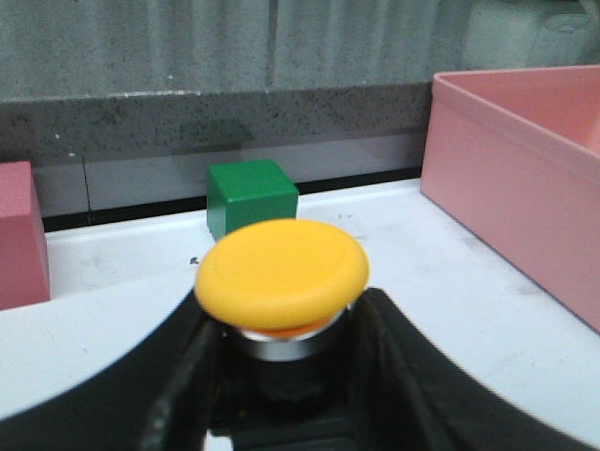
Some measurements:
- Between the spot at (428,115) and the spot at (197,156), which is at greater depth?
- The spot at (428,115) is the farther one.
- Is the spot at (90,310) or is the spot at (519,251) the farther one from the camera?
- the spot at (519,251)
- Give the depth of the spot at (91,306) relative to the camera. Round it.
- 28cm, roughly.
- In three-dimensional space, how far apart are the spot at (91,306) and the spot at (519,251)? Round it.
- Around 27cm.
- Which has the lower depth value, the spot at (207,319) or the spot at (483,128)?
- That's the spot at (207,319).
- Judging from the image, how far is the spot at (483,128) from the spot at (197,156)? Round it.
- Roughly 20cm in a straight line.
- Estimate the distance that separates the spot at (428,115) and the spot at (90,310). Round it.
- They're about 30cm apart.
